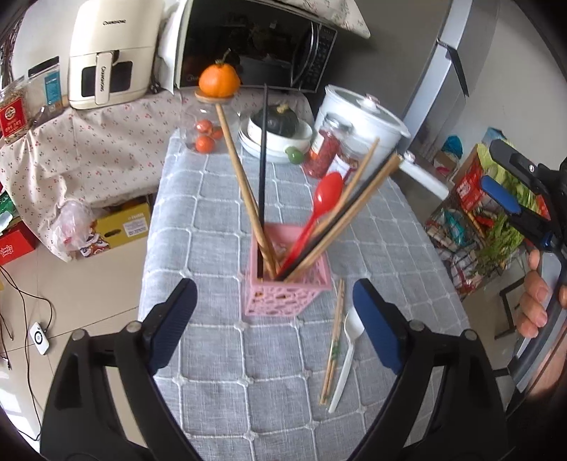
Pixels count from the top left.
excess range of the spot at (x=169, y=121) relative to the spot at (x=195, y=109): 93 millimetres
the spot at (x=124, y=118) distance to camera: 384 millimetres
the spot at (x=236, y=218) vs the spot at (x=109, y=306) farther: the spot at (x=109, y=306)
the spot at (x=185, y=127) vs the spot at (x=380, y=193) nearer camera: the spot at (x=185, y=127)
